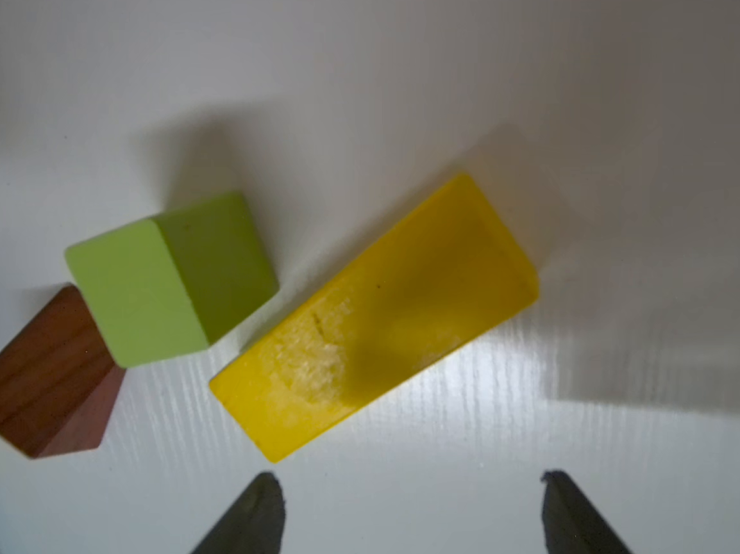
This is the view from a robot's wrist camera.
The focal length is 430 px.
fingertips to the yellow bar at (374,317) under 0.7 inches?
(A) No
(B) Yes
(A) No
